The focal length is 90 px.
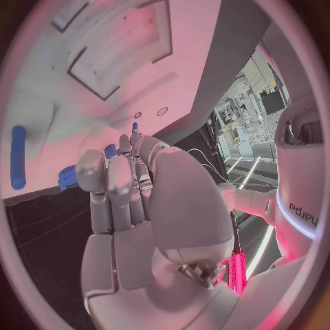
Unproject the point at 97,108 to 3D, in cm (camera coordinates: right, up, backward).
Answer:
(-7.4, 5.2, -8.5)

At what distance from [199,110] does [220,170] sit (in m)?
0.489

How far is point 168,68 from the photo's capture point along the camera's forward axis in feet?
0.292

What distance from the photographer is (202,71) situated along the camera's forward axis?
114 millimetres

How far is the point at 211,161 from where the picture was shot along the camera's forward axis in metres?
0.659

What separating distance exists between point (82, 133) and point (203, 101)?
292 mm

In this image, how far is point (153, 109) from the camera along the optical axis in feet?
0.493

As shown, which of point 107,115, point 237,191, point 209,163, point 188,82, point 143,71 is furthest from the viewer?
point 209,163

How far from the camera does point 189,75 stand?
11.4 cm

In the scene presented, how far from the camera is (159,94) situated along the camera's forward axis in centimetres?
12.3

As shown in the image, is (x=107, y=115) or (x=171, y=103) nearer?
(x=107, y=115)

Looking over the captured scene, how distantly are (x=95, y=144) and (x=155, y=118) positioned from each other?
0.410ft

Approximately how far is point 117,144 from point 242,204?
54.0cm

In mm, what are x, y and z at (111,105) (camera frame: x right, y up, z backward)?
(-61, 57, -94)

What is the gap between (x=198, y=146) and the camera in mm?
671

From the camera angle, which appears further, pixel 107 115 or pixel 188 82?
pixel 188 82

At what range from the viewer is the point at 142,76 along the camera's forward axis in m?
0.081

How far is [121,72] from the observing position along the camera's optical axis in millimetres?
53

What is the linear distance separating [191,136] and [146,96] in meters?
0.620

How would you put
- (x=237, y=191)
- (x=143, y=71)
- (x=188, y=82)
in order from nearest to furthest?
(x=143, y=71), (x=188, y=82), (x=237, y=191)

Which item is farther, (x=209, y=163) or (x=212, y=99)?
(x=209, y=163)

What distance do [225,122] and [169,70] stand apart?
12.067 ft

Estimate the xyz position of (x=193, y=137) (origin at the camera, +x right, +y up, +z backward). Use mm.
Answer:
(241, 167, -673)
